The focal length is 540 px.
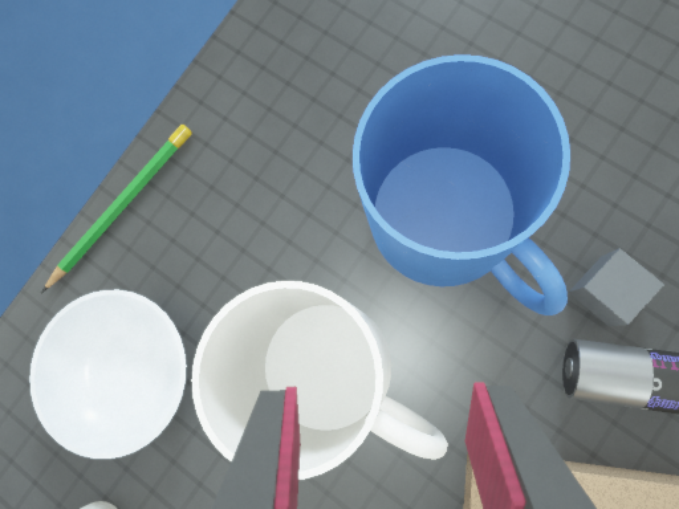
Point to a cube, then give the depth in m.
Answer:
[616,288], 0.295 m

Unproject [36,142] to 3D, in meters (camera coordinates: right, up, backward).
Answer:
(-0.770, 0.285, -1.378)

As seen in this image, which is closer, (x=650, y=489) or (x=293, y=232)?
(x=650, y=489)

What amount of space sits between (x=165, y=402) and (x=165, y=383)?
1.3 cm

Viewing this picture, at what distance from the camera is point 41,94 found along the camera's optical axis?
1399 millimetres

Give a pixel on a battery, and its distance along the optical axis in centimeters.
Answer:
[622,375], 28.4 centimeters

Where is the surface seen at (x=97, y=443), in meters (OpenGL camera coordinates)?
(-0.145, -0.113, -0.326)

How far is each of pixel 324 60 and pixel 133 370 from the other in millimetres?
241

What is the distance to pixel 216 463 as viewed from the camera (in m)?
0.336

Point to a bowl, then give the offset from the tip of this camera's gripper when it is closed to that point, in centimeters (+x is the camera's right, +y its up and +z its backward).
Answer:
[108,374], offset (-15.9, -4.3, -23.3)

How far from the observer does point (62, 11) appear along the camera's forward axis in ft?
4.696

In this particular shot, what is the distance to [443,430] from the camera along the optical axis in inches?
12.69

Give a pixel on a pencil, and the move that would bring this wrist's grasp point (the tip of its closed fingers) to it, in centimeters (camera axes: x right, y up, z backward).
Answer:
(120,204), offset (-15.6, 6.7, -24.7)

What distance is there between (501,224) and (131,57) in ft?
4.318

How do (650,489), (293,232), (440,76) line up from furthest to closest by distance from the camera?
(293,232) > (650,489) > (440,76)

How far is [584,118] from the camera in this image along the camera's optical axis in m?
0.341

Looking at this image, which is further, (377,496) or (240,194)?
(240,194)

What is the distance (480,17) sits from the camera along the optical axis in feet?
1.184

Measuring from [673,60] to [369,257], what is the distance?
227 millimetres

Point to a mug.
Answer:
(310, 361)

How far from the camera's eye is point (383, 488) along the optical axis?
321 millimetres

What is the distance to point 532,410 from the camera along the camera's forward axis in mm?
318
